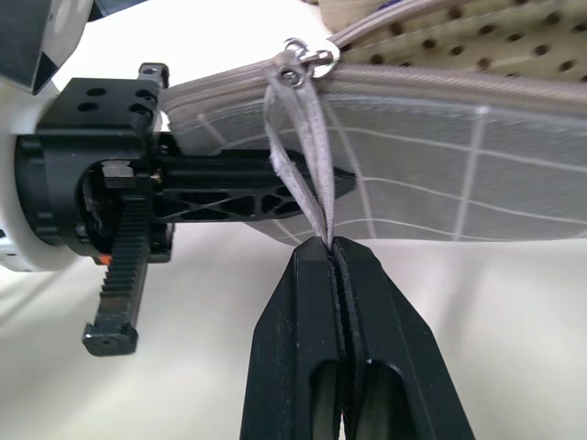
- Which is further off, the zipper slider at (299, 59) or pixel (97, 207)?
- pixel (97, 207)
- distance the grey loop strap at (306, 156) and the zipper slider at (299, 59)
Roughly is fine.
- 1 inch
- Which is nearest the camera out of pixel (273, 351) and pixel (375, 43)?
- pixel (273, 351)
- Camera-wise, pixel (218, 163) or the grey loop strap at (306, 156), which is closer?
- the grey loop strap at (306, 156)
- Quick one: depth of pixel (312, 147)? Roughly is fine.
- 4 inches
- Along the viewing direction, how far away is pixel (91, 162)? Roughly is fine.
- 4 inches
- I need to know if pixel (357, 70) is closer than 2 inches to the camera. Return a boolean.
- false
